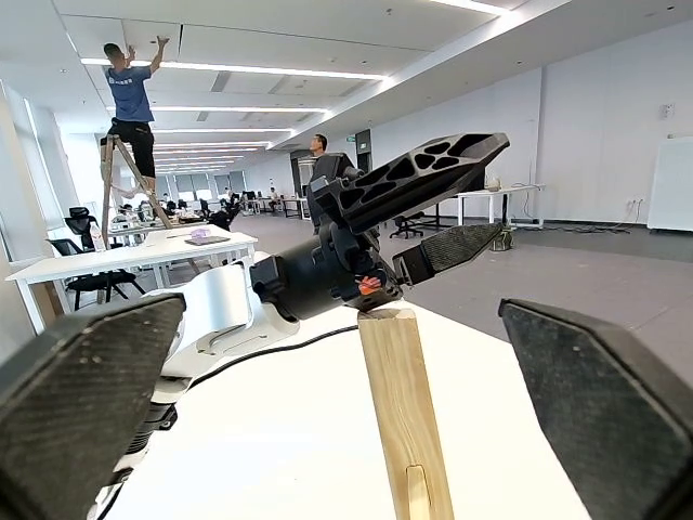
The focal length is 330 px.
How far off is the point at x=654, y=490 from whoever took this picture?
approx. 4.6 centimetres
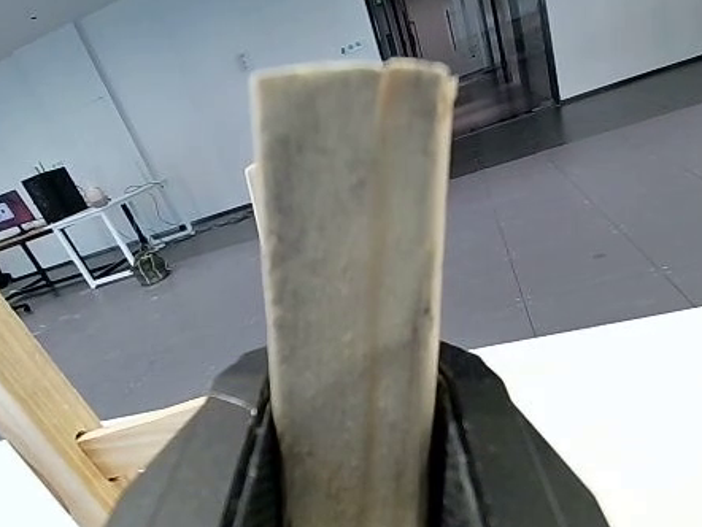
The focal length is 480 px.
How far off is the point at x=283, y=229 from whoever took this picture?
approx. 6.4 centimetres
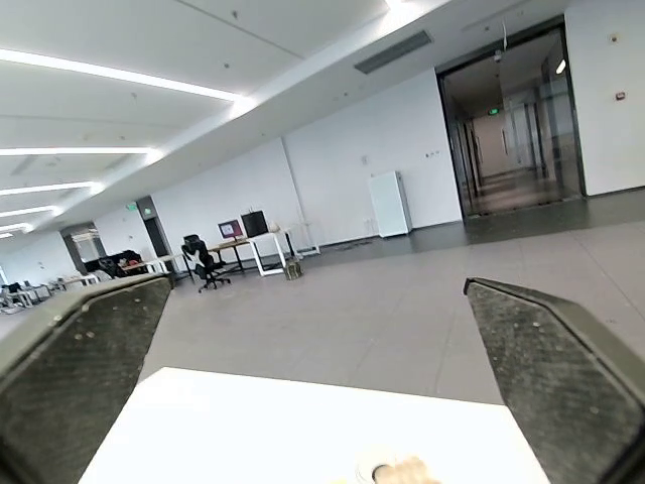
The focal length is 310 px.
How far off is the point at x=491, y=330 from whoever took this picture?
approx. 8.3 centimetres
